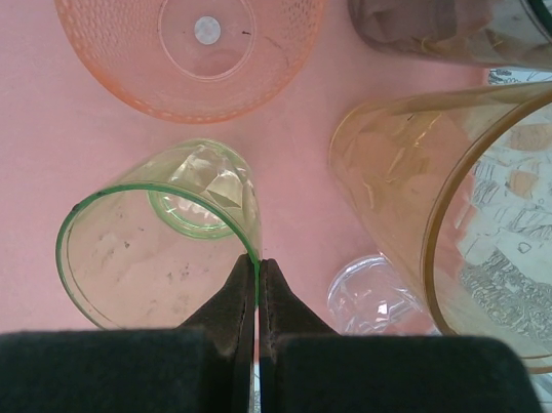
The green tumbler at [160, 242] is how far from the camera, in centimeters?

About 18.7 cm.

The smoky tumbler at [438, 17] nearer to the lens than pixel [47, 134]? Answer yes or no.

Yes.

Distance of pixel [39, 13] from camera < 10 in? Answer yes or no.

Yes.

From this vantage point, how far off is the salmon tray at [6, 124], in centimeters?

About 20.7 cm.

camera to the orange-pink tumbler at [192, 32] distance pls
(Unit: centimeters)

About 20.5 cm.

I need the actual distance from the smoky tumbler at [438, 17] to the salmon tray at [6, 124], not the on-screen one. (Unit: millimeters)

About 209 mm.

